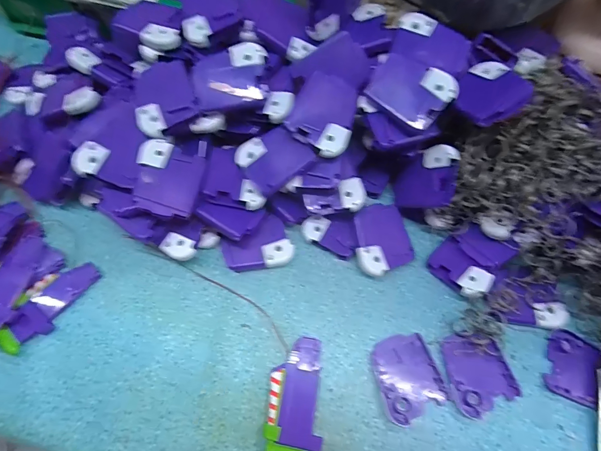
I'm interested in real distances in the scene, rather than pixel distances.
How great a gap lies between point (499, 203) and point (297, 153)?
17.0cm

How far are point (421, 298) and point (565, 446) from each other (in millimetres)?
148

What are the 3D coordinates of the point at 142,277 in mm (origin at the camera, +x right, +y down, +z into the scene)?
(-143, 47, 323)

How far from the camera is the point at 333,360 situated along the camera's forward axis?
29.8cm

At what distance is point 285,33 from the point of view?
0.308 m

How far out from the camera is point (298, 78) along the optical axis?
305 mm

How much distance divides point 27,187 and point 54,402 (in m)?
0.199

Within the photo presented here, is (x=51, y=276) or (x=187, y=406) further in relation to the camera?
(x=51, y=276)

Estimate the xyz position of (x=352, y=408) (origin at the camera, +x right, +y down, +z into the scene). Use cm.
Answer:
(4.2, 14.6, 28.5)

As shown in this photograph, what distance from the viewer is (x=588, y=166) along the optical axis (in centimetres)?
28.4

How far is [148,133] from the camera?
11.81 inches

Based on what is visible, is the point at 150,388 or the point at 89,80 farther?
the point at 89,80

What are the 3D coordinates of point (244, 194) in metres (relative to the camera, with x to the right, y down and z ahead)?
(-0.049, -0.027, 0.309)

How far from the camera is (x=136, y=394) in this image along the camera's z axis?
0.935ft

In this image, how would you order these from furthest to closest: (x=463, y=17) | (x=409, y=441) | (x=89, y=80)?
(x=89, y=80) > (x=463, y=17) > (x=409, y=441)

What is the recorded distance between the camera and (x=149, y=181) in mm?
287

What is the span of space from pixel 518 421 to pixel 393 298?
132 mm

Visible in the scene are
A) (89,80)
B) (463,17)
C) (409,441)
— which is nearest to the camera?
(409,441)

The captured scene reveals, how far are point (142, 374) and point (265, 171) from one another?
195mm

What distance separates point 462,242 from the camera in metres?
0.316

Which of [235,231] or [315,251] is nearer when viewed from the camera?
[235,231]

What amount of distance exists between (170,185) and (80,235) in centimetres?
12.0

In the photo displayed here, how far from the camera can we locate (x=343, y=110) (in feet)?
0.969
